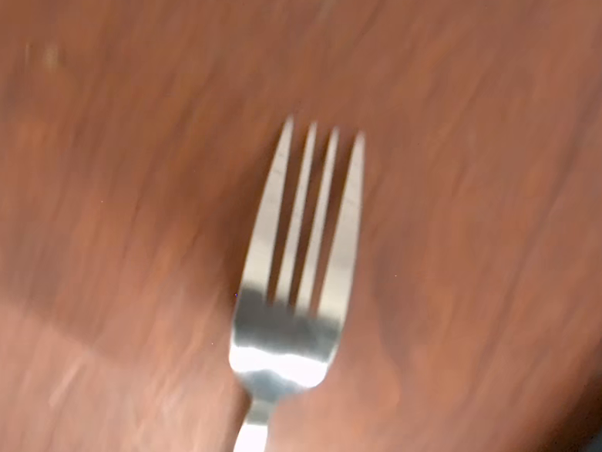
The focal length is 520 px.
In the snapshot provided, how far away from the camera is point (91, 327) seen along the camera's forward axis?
0.11 meters

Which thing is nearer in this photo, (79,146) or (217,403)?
(79,146)

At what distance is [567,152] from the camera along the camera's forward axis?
12.5cm

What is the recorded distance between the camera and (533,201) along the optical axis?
12.6 centimetres

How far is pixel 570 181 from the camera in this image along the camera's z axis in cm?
12.7

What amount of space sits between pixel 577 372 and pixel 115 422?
114 millimetres

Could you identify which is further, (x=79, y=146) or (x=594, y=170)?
(x=594, y=170)

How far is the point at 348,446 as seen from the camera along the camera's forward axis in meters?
0.13

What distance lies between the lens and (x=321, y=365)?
4.58 inches

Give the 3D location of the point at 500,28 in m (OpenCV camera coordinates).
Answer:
(0.037, -0.036, 0.115)

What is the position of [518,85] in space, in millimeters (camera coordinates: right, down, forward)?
(42, -26, 119)

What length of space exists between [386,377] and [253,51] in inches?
3.04

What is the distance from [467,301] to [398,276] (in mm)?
18

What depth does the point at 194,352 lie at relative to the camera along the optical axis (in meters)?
0.12

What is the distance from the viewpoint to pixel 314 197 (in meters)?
0.11

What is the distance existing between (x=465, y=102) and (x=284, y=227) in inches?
1.72

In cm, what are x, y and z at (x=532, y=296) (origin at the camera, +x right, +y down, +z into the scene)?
(5.2, 1.6, 13.2)

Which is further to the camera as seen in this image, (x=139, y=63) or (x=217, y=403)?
(x=217, y=403)

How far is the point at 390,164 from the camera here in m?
0.12

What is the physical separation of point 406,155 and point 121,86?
0.06m

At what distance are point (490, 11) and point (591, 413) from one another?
0.10 metres
